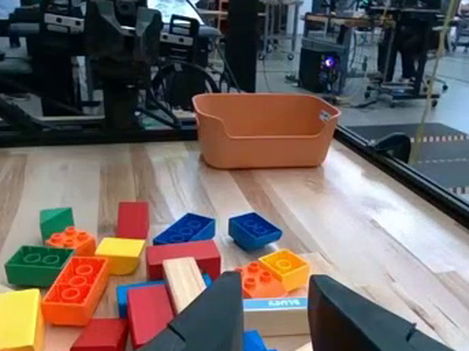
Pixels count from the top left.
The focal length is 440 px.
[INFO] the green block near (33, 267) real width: 44 millimetres
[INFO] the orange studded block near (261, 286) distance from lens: 352 millimetres
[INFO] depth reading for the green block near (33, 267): 356 millimetres
